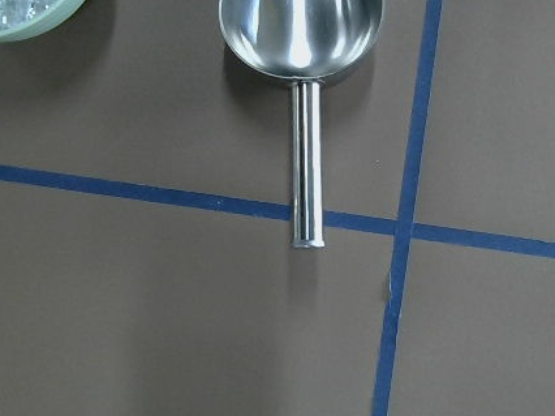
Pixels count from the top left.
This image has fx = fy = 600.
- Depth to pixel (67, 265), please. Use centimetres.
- 39.3 centimetres.
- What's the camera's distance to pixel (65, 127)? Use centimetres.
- 39.6 centimetres.
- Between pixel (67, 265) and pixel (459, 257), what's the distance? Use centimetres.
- 24.7 centimetres.
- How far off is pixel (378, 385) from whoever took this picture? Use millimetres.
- 374 millimetres.
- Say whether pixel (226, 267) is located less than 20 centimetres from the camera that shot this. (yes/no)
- No.
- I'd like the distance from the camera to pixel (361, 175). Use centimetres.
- 37.9 centimetres.
